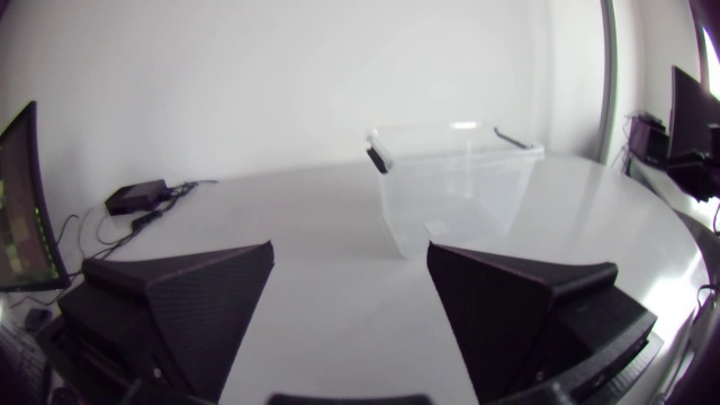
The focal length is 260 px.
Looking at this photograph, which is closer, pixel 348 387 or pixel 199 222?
pixel 348 387

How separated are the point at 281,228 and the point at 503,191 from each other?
1.394ft

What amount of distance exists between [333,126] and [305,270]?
0.46 meters

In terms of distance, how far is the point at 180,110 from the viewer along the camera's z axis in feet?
2.11

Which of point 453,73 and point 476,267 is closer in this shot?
point 476,267

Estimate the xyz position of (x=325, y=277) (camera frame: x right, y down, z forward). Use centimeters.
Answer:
(-3.7, 14.8, 38.2)

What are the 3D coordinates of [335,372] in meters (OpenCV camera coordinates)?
(-0.016, 0.218, 0.235)

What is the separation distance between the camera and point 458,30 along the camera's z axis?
64.7cm

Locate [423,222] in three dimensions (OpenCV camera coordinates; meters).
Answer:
(0.146, 0.076, 0.485)

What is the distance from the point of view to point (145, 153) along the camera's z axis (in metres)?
0.68

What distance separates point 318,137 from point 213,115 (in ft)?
1.10

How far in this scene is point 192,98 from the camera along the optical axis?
637 mm

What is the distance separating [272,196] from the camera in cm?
63.7

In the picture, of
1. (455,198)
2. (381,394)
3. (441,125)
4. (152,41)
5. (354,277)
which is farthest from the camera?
(152,41)

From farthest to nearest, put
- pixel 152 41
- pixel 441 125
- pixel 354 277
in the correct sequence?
1. pixel 152 41
2. pixel 441 125
3. pixel 354 277

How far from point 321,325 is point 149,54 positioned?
875mm

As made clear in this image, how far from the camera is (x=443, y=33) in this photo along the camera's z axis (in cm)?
64.8

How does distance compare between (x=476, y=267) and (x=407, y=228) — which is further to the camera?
(x=407, y=228)

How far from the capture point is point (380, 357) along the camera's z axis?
250 millimetres

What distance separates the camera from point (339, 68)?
0.67 meters

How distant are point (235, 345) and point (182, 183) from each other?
0.86m

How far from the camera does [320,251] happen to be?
0.44m

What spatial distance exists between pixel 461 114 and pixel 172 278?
2.868 feet
